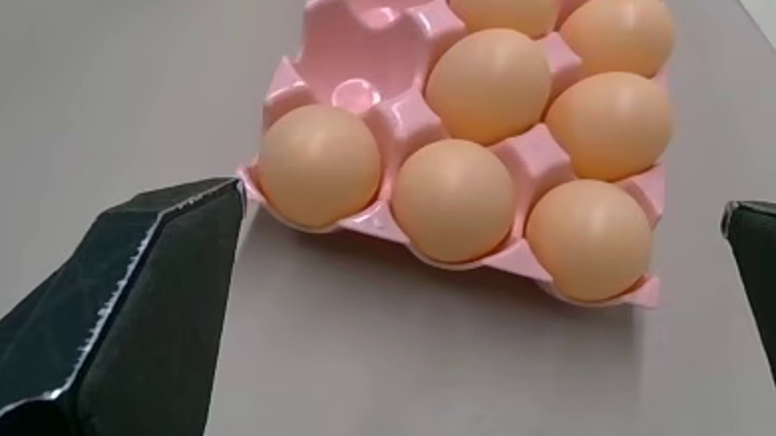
Check whether the width of the egg at (452, 202) is under 0.08 m. Answer yes or no.
Answer:
yes
